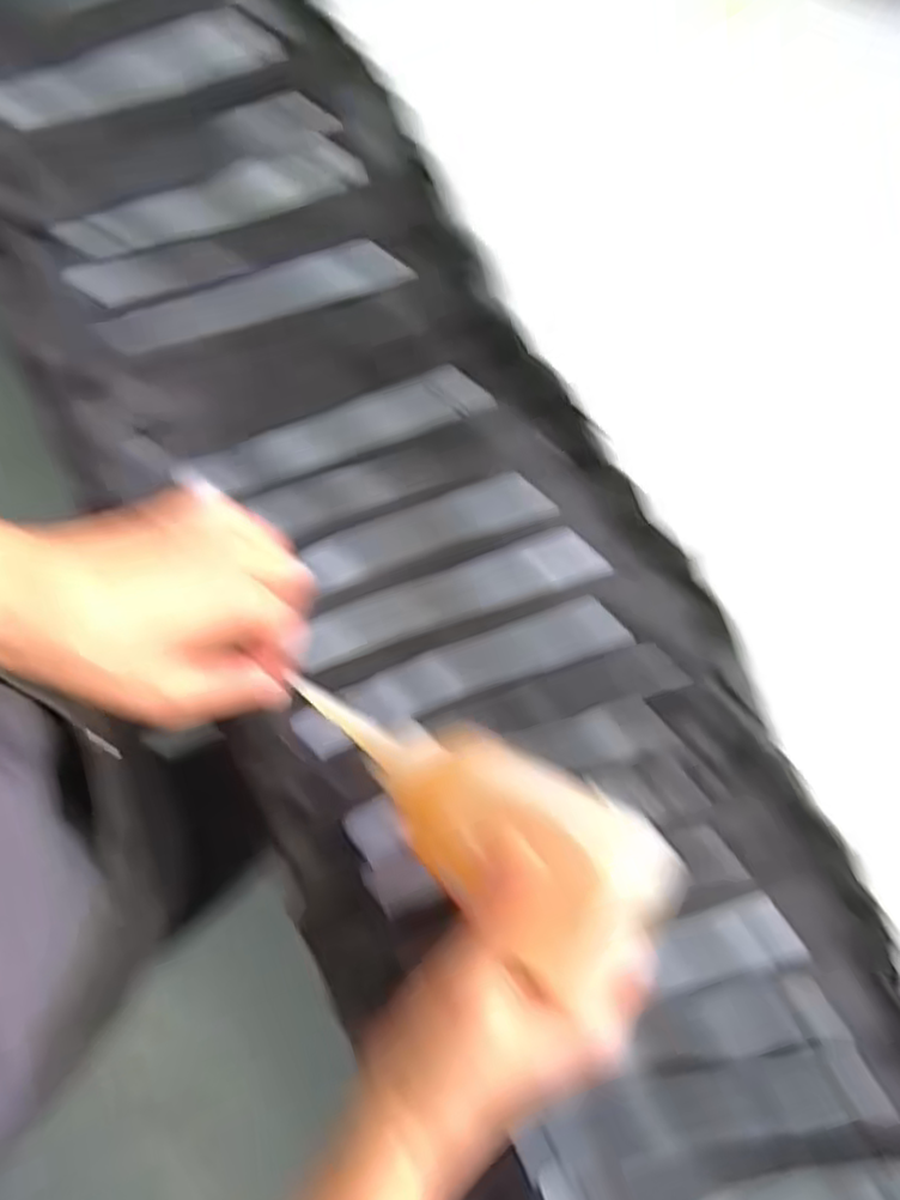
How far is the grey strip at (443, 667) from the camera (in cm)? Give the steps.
Opposite edges: (300, 734), (612, 617)
Actual size ≈ 16.3 cm
Size in the image = √((612 − 300)² + (734 − 617)²) = 333 px
Focal length ≈ 770 px
Distance from the camera = focal length × actual size / size in the image = 770 × 16.3 / 333 = 37.7 cm
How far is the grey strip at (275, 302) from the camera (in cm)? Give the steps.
Opposite edges: (108, 342), (396, 258)
Actual size ≈ 15.9 cm
Size in the image = √((396 − 108)² + (342 − 258)²) = 300 px
Distance from the camera = focal length × actual size / size in the image = 770 × 15.9 / 300 = 40.8 cm
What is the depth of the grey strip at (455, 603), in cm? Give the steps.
Opposite edges: (308, 643), (593, 549)
Actual size ≈ 14.9 cm
Size in the image = √((593 − 308)² + (643 − 549)²) = 300 px
Distance from the camera = focal length × actual size / size in the image = 770 × 14.9 / 300 = 38.2 cm
